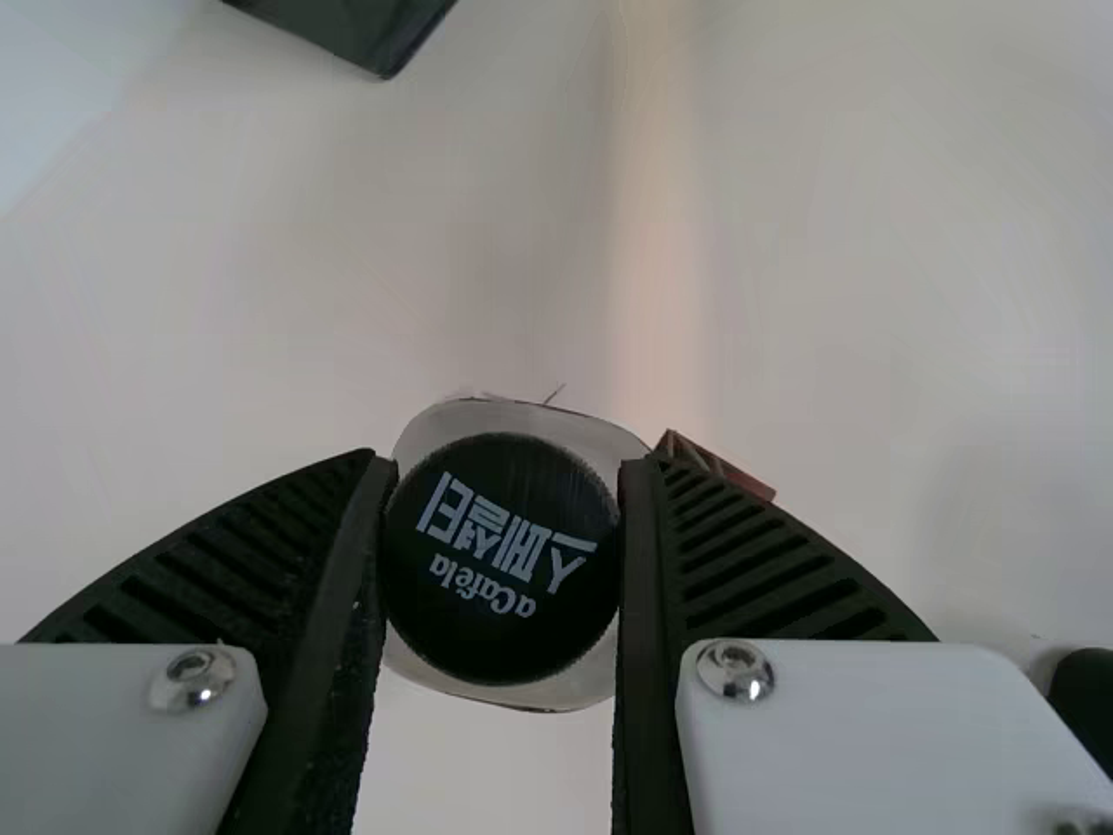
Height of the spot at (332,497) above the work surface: 22 centimeters
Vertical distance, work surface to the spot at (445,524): 22 centimeters
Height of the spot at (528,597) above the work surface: 21 centimeters
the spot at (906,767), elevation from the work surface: 26 centimeters
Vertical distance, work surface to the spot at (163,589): 24 centimeters
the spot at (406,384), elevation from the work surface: 0 centimeters
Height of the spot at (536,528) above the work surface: 21 centimeters
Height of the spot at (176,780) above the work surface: 26 centimeters
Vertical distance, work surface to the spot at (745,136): 0 centimeters
